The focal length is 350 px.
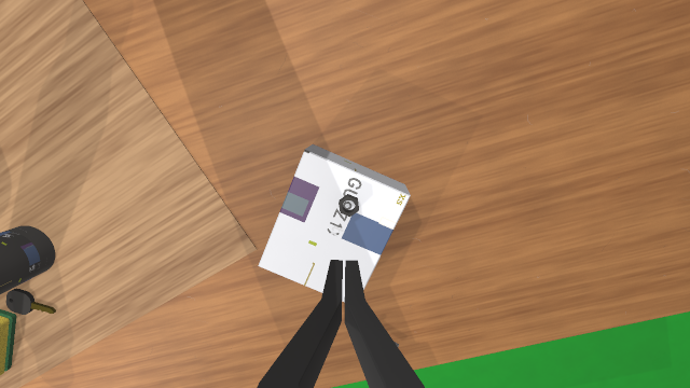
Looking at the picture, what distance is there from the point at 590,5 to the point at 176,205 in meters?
0.341

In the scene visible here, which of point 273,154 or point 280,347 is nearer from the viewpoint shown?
point 273,154

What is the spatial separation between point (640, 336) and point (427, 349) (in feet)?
3.982

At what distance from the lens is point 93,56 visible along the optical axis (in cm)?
26.9

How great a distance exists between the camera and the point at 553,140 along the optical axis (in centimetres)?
26.5

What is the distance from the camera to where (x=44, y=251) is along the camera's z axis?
301 millimetres

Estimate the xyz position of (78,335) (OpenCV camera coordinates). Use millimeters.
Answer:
(-249, 132, 330)

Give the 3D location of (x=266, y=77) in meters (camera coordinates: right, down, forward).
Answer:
(-0.059, -0.088, 0.266)

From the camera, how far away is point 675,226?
0.900 ft

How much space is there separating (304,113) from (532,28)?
0.564ft

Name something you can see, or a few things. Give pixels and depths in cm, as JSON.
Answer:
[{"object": "box", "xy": [322, 224], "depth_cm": 25.1}, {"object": "nut", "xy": [345, 210], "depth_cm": 24.3}, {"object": "key", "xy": [25, 303], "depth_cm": 32.1}]

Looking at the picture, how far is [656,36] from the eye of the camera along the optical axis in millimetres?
244

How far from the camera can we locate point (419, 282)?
298mm

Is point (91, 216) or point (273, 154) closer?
point (273, 154)

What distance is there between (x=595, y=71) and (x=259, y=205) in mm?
269

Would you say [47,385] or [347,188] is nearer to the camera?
[347,188]

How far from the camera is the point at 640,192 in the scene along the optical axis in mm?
270

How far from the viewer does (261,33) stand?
259 mm
